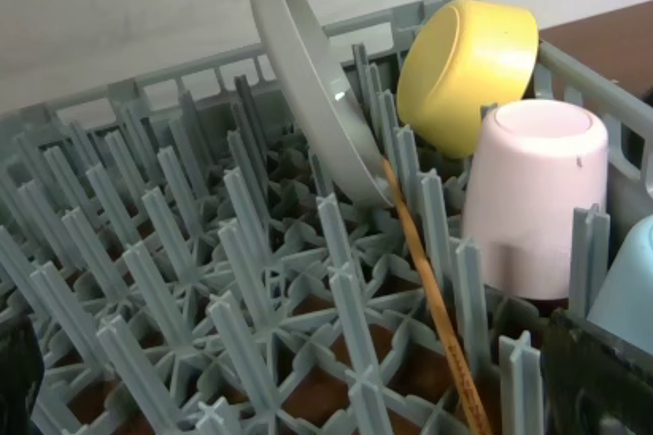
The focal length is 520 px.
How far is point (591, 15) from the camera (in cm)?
60.7
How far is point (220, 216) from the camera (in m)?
0.413
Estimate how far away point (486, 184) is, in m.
0.256
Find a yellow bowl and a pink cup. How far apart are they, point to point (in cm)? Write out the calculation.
Yellow bowl: pixel (469, 65), depth ≈ 33.1 cm
Pink cup: pixel (539, 175), depth ≈ 23.7 cm
Difference in the image plane ≈ 6.8 cm
Depth difference = 33.1 - 23.7 = 9.4 cm
Total distance = √(difference in the image plane² + depth difference²) = √(6.8² + 9.4²) = 11.6 cm
